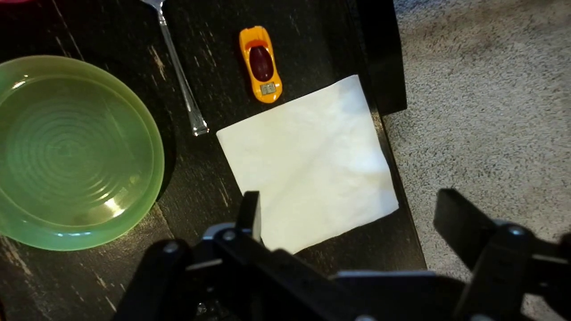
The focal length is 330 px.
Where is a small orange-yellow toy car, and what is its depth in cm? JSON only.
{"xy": [266, 78], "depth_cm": 32.6}
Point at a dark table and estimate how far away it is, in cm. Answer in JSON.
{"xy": [308, 27], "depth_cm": 33.8}
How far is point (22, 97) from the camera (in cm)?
31.2
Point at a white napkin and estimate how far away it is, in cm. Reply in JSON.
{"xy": [312, 169], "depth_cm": 36.5}
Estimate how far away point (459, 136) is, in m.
0.82
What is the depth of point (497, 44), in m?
0.80
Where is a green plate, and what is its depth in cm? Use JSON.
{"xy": [67, 151], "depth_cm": 32.7}
